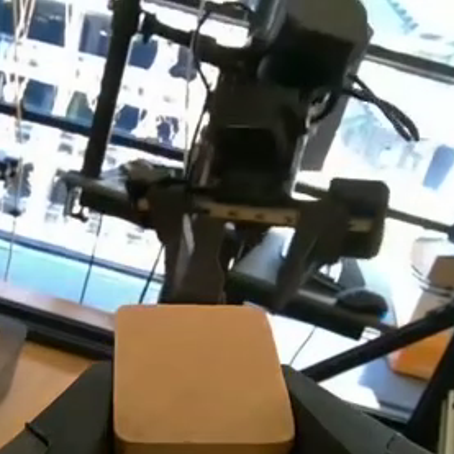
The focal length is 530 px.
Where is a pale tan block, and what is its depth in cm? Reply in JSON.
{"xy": [204, 417], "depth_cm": 8.6}
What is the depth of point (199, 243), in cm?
41.4
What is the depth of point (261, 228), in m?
0.404
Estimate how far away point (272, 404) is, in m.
0.088
